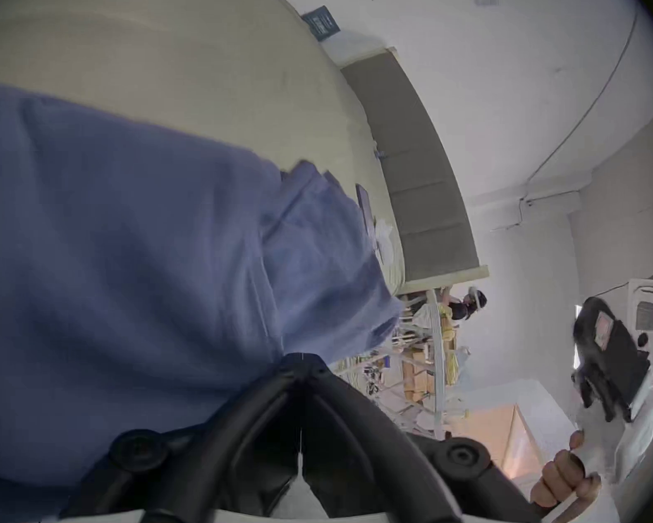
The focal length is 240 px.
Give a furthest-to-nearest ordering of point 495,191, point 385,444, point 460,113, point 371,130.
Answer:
point 495,191 → point 460,113 → point 371,130 → point 385,444

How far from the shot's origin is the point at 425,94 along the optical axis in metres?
1.304

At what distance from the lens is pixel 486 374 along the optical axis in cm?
351.3

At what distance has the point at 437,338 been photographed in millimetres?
700

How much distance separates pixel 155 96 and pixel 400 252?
77.0 centimetres

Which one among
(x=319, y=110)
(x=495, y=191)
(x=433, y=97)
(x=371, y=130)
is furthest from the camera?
(x=495, y=191)

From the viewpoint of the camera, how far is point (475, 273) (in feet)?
2.373

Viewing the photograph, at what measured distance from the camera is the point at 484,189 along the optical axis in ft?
12.079

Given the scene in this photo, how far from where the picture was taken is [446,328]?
73.0 centimetres

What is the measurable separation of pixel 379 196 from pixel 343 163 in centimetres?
27.1

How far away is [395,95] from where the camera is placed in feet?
2.757

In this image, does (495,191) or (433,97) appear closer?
(433,97)

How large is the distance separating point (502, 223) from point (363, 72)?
4.578 meters

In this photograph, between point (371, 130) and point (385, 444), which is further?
point (371, 130)

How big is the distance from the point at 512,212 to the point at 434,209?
4735 mm

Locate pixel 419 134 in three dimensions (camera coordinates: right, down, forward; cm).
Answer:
(38.0, -50.1, 80.3)

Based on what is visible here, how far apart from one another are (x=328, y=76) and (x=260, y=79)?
507 mm

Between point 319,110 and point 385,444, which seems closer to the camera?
point 385,444

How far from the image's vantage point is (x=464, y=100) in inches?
52.72

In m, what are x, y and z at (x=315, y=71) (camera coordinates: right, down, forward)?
(-0.016, -0.461, 0.446)

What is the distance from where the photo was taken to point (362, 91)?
0.889 m

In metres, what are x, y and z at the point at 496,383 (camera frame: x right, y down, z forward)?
(3.371, 2.371, 3.420)

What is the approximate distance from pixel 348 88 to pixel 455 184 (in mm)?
601
